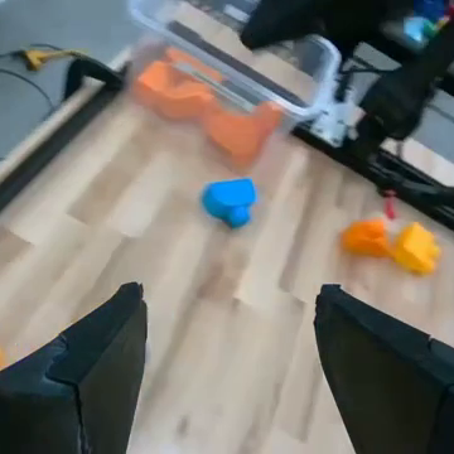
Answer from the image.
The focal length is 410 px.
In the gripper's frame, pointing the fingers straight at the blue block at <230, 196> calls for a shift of 3.3 centimeters right and 8.1 centimeters down.
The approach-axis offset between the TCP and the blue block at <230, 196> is 40.8 centimeters.
